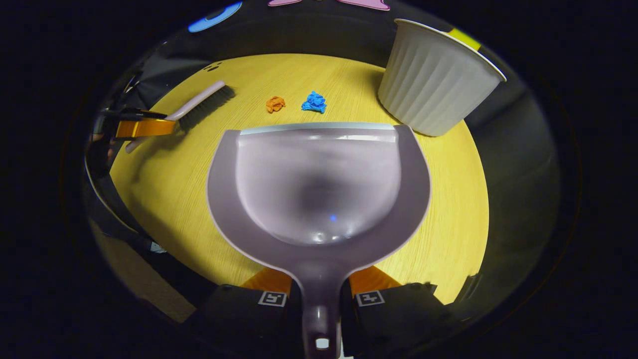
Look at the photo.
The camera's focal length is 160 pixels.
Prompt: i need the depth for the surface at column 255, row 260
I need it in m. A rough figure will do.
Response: 0.10 m

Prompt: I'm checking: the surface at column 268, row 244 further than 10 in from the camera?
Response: no

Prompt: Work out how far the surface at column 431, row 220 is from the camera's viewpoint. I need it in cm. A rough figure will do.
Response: 20 cm

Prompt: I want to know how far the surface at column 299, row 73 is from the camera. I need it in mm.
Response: 328 mm

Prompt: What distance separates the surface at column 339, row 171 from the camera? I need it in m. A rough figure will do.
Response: 0.17 m

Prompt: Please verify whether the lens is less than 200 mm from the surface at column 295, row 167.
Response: yes

